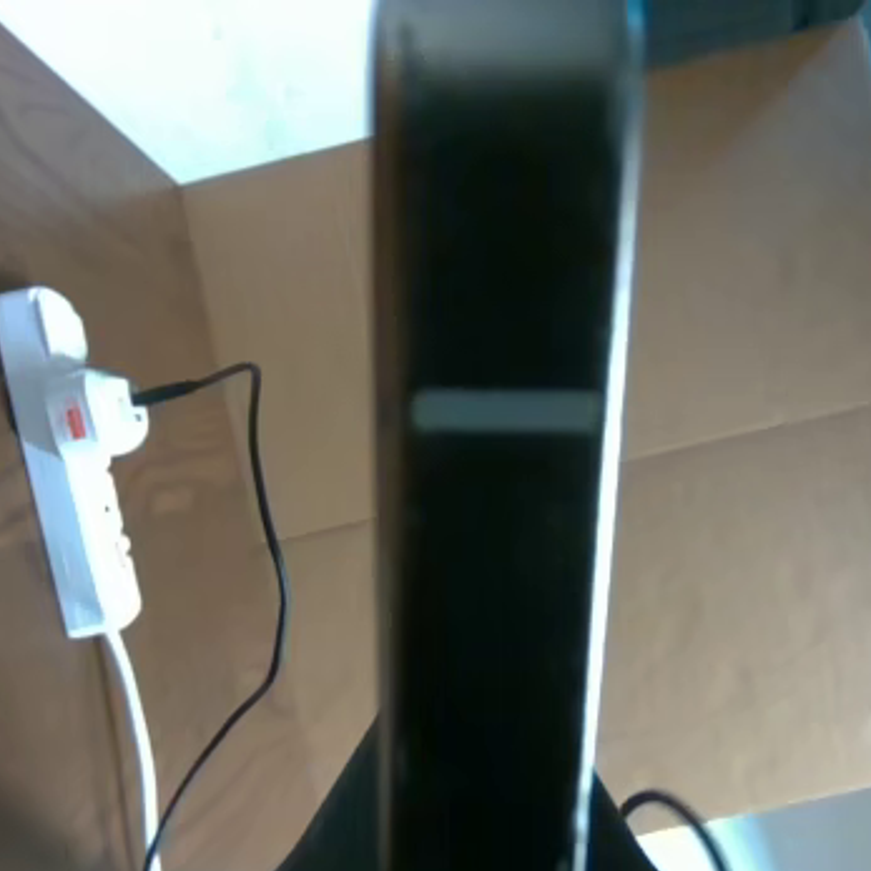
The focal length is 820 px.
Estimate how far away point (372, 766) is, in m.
0.073
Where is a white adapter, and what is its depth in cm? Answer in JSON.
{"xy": [79, 417], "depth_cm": 45.5}
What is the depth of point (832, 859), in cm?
334.0
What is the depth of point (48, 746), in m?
0.429
